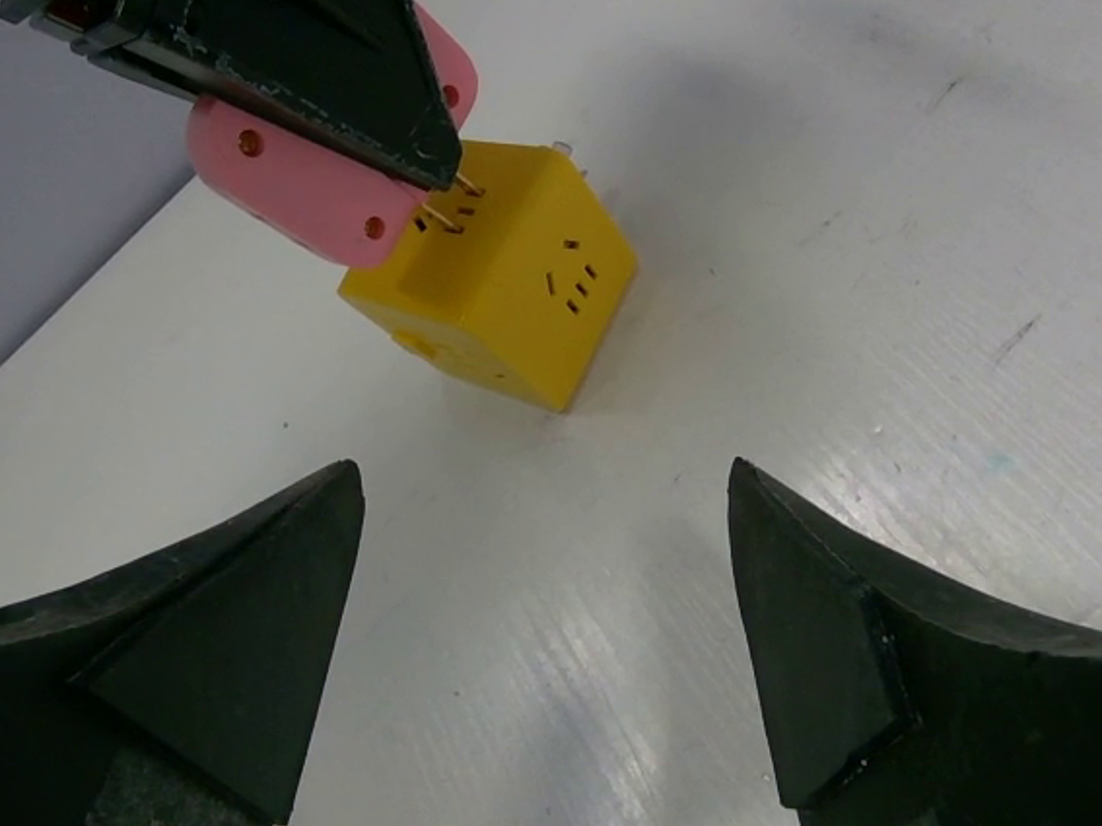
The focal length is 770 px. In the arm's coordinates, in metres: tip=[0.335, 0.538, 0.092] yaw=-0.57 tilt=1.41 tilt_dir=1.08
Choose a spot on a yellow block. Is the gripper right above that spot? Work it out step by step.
Yellow block: pixel (514, 306)
Going straight down, the gripper lands at: (674, 579)
Error right in the image ~ -0.025 m
Error up in the image ~ 0.068 m
Image right, in the arm's axes = (cos(yaw), sin(yaw)) = (cos(-0.57), sin(-0.57)) = (0.842, -0.540)
Image up, in the arm's axes = (-sin(yaw), cos(yaw)) = (0.540, 0.842)
Move = error right * image right + error up * image up = -0.025 * (0.842, -0.540) + 0.068 * (0.540, 0.842) = (0.016, 0.071) m
Target = tip + move = (0.335, 0.538) + (0.016, 0.071) = (0.351, 0.609) m
Length of the move = sqrt(0.016**2 + 0.071**2) = 0.073 m
Lined up (within 0.02 m)? 0.073 >= 0.02, so no
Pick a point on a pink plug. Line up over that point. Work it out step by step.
Pink plug: pixel (329, 170)
Going straight down, the gripper lands at: (674, 579)
Error right in the image ~ -0.045 m
Error up in the image ~ 0.079 m
Image right, in the arm's axes = (cos(yaw), sin(yaw)) = (cos(-0.57), sin(-0.57)) = (0.842, -0.540)
Image up, in the arm's axes = (-sin(yaw), cos(yaw)) = (0.540, 0.842)
Move = error right * image right + error up * image up = -0.045 * (0.842, -0.540) + 0.079 * (0.540, 0.842) = (0.005, 0.091) m
Target = tip + move = (0.335, 0.538) + (0.005, 0.091) = (0.340, 0.629) m
Length of the move = sqrt(0.005**2 + 0.091**2) = 0.091 m
Lined up already (within 0.02 m)? 0.091 >= 0.02, so no
